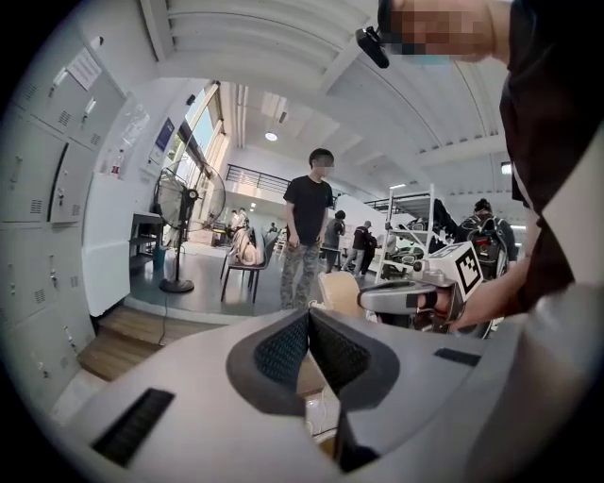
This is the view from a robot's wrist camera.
* **dist the person at (307, 225) to the surface at (293, 352):** 1.4 metres
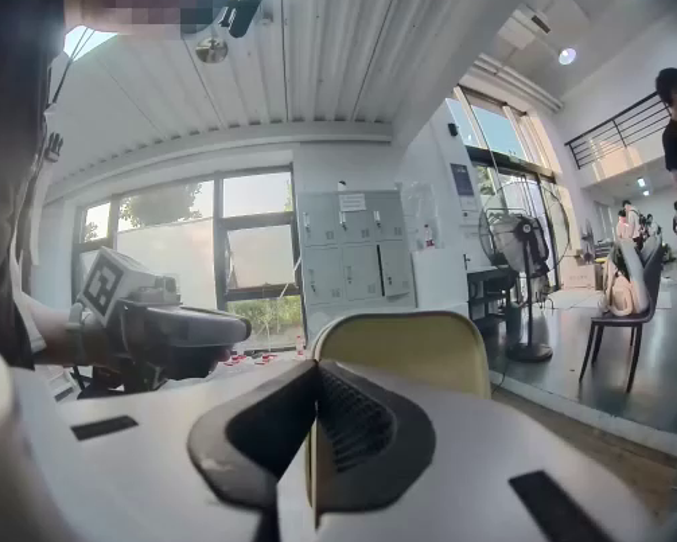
* **dist the surface at (319, 84) to the surface at (155, 97):** 1.7 metres
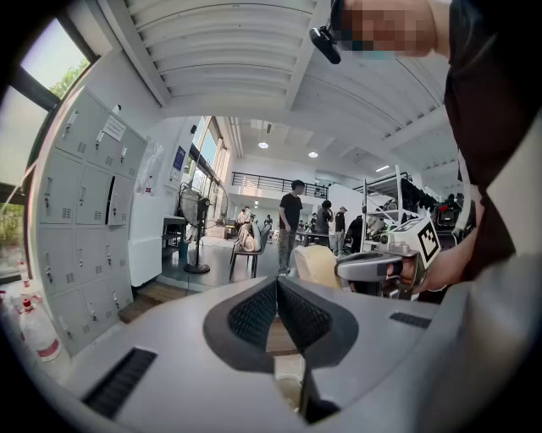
* **dist the surface at (259, 269) to the surface at (170, 293):** 1.5 metres
